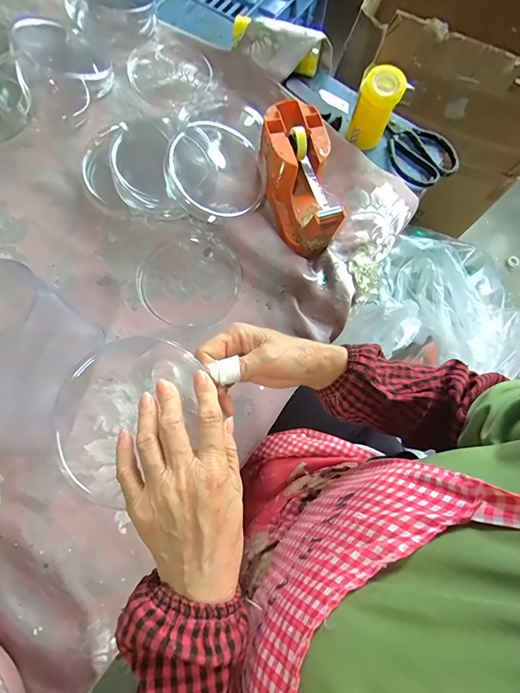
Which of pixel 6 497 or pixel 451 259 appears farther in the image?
pixel 451 259

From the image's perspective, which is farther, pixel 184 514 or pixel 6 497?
pixel 6 497

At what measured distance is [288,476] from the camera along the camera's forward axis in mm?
483

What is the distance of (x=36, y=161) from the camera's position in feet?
1.682

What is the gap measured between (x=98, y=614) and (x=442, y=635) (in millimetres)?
344

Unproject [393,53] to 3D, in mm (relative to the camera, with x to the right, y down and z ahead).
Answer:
(296, -648, 814)

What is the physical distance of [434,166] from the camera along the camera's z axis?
538mm

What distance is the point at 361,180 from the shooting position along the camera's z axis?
515mm

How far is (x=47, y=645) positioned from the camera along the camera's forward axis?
1.155ft

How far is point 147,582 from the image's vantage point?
9.91 inches

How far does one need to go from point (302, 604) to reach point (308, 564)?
34 mm

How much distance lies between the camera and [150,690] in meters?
0.217

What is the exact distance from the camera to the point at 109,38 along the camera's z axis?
587 mm

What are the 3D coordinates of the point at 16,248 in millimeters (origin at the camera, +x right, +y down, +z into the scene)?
(-316, -127, 477)

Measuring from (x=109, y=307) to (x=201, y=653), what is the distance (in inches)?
14.42

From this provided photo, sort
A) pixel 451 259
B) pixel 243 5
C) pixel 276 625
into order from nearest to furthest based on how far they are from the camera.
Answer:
pixel 276 625
pixel 243 5
pixel 451 259

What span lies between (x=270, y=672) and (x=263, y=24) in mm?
725

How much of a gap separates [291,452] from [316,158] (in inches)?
14.57

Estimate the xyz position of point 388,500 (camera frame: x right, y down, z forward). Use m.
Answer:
(0.087, 0.104, 0.249)

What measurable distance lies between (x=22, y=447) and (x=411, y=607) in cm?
39.5

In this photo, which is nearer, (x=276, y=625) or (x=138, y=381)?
(x=276, y=625)

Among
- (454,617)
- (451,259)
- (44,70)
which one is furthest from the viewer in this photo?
(451,259)

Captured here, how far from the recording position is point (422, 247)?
0.854m
